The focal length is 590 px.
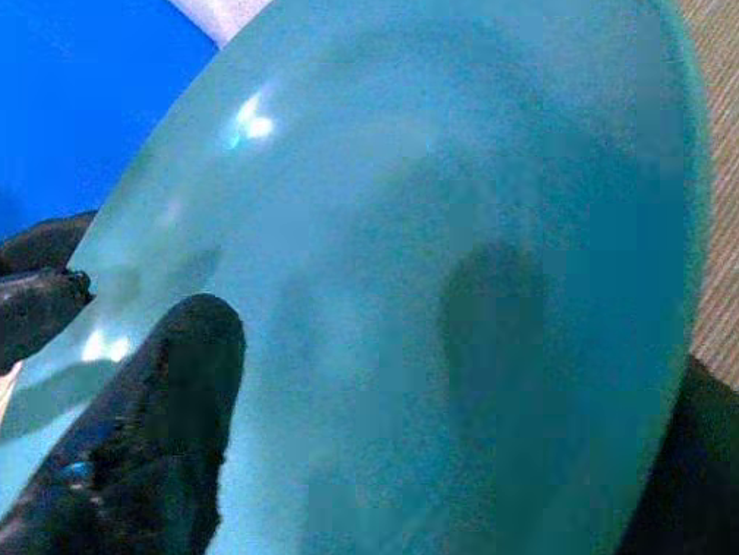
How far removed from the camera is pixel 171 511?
66mm

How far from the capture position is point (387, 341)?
0.133 meters

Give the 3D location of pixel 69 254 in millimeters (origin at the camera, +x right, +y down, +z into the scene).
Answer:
(-128, -10, 248)

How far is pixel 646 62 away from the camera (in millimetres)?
80

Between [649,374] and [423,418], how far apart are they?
2.27 inches

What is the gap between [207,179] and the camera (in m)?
0.224

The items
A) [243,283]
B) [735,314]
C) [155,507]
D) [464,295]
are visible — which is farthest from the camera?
[243,283]

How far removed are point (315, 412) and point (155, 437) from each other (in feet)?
0.240

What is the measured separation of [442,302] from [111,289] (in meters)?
0.154

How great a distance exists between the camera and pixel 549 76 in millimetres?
111

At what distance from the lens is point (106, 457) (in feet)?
0.207

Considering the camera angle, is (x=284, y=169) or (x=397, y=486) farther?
(x=284, y=169)

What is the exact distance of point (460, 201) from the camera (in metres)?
0.135

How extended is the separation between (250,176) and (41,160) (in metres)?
0.193

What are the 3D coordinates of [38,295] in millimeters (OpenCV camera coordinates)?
(-100, 5, 176)

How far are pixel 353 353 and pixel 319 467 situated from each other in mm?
26

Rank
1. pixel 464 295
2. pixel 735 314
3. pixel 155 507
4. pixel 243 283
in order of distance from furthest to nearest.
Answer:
pixel 243 283 → pixel 464 295 → pixel 735 314 → pixel 155 507

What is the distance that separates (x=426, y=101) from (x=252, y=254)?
0.073m

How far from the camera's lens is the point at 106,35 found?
0.319 meters

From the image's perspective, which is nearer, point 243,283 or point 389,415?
point 389,415

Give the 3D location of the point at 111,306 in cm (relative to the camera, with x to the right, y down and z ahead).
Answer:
(-9.9, 1.1, 22.5)

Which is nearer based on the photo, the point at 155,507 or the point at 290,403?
the point at 155,507

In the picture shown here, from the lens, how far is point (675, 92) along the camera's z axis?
71mm
